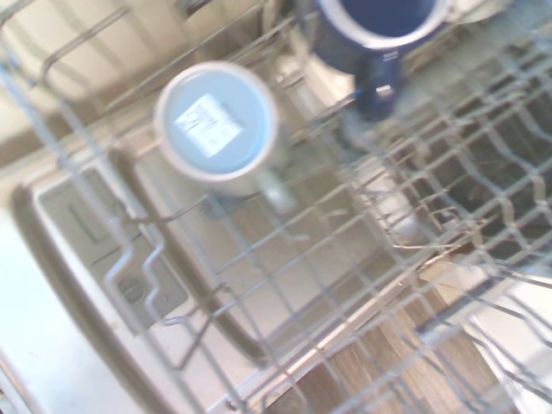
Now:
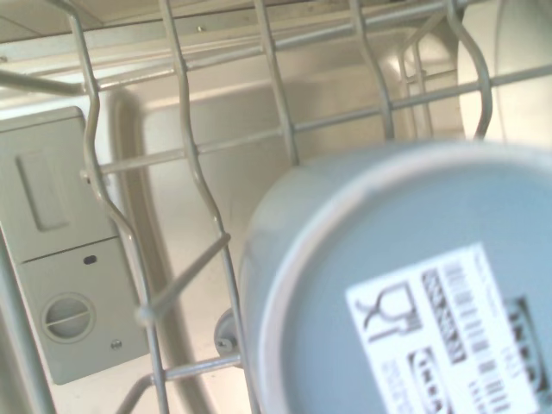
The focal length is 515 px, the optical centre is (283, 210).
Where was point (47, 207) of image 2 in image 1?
[94, 229]
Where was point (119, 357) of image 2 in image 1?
[169, 307]
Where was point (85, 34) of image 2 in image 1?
[82, 127]
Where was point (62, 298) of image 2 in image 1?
[122, 281]
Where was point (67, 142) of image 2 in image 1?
[93, 188]
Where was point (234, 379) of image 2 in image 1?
[250, 308]
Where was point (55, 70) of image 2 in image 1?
[72, 151]
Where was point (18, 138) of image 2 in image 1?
[65, 195]
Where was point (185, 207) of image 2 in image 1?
[178, 209]
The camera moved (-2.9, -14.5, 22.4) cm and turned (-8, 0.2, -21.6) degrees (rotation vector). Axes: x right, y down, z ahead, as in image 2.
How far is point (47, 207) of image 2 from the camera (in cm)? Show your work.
Same point in image 1: (94, 229)
Lens distortion: small
Corrected for the turn = (94, 229) rotated by (8, -0.2, 21.6) degrees = (109, 86)
Shift in y = 86 - 207 = -121 px
Pixels from centre = 86 - 210 = -124 px
Depth = (focal length × move down - pixels from centre × move ahead) / shift = (515 × (-14.5) - (-124) × 22.4) / (-121) = (-7467.5 - (-2777.6)) / (-121) = -4689.9 / (-121) = 38.8 cm
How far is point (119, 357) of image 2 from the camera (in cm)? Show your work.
Same point in image 1: (169, 307)
Lens distortion: small
Corrected for the turn = (169, 307) rotated by (8, -0.2, 21.6) degrees = (154, 187)
Shift in y = 187 - 357 = -170 px
Pixels from centre = 187 - 210 = -23 px
Depth = (focal length × move down - pixels from centre × move ahead) / shift = (515 × (-14.5) - (-23) × 22.4) / (-170) = (-7467.5 - (-515.2)) / (-170) = -6952.3 / (-170) = 40.9 cm
